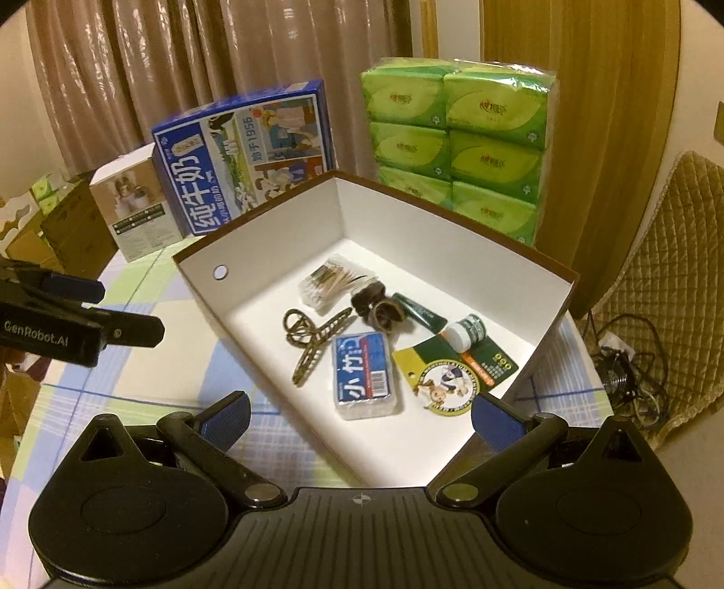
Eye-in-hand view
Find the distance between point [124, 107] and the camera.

105.1 centimeters.

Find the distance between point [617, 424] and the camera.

6.9 centimeters.

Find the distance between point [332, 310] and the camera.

42.0 centimeters.

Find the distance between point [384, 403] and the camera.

30.1 centimeters.

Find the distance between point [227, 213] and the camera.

55.0 centimeters.

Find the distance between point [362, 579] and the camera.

3.7 centimeters.

